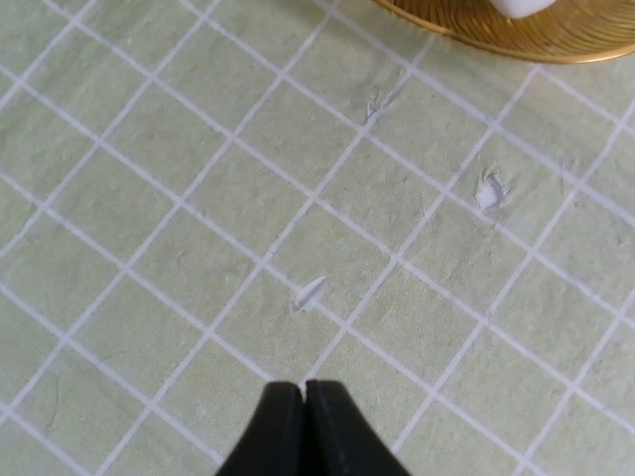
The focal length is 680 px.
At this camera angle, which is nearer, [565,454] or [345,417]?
[345,417]

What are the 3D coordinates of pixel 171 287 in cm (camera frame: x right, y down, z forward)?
(-6.7, 2.2, 30.8)

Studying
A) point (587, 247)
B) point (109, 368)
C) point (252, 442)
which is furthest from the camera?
point (587, 247)

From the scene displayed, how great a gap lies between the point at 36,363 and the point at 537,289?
0.750 feet

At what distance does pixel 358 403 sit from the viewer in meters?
0.304

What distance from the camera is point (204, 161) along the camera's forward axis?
0.322m

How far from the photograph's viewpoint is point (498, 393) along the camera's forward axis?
309 millimetres

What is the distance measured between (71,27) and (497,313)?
244 millimetres

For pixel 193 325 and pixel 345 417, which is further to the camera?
pixel 193 325

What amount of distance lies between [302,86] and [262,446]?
26.3 cm

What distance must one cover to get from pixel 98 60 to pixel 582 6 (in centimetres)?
23.8

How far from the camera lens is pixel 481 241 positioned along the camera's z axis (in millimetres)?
324

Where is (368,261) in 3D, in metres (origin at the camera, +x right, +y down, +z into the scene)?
(0.024, 0.011, 0.318)

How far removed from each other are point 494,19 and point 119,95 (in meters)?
0.185

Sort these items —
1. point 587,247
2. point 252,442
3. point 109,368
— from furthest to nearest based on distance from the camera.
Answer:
point 587,247 > point 109,368 > point 252,442

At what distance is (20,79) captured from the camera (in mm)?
324

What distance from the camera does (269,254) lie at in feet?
1.033

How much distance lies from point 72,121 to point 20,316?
94 millimetres

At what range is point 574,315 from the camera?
32.0 centimetres

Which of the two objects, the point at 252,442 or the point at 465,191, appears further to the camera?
the point at 465,191

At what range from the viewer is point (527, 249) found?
32.5 centimetres

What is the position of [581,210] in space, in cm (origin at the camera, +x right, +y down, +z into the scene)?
(12.4, -1.3, 33.1)

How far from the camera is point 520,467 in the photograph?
303 millimetres
